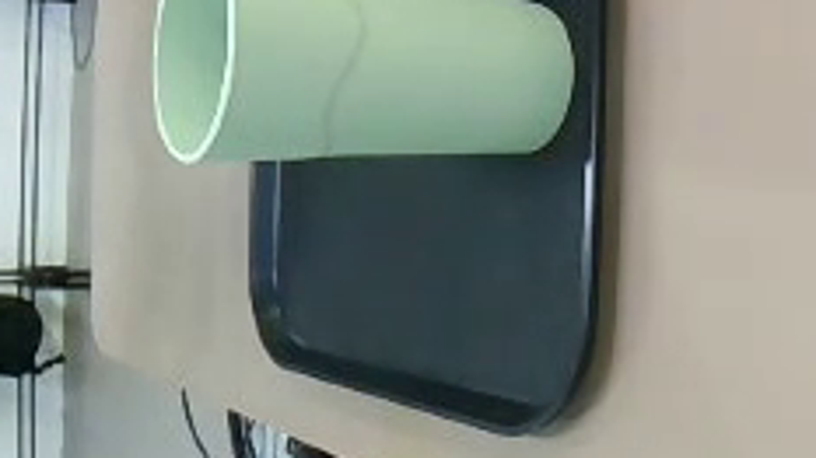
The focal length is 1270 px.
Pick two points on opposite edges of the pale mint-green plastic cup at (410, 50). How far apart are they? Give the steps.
Real size ≈ 17.1 cm
Endpoints: (155, 50), (569, 50)
Size in pixels = 569 − 155 = 414 px
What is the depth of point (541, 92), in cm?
50.9
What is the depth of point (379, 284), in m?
0.673
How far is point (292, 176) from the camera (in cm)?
76.5
